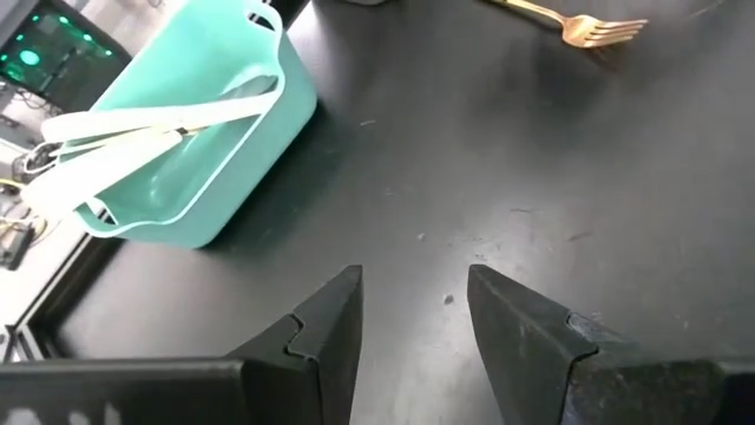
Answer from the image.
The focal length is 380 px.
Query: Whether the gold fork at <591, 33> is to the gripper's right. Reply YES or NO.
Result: YES
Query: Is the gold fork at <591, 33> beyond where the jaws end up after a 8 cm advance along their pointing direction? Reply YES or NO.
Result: YES
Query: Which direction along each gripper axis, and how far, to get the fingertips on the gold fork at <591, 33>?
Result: 13.2 cm right / 8.4 cm up / 18.8 cm forward
